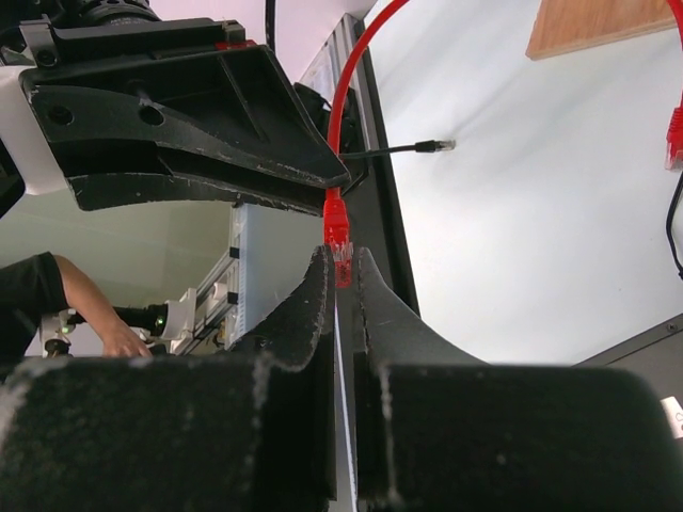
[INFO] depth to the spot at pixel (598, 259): 34.2 centimeters
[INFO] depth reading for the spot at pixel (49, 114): 16.1 centimeters
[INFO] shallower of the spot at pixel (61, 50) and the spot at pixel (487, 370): the spot at pixel (487, 370)
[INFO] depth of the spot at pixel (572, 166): 38.7 centimeters
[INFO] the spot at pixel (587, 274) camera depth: 34.6 centimeters
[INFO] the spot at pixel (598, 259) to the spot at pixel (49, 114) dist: 38.0 centimeters
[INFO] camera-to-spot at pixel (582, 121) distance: 39.2 centimeters
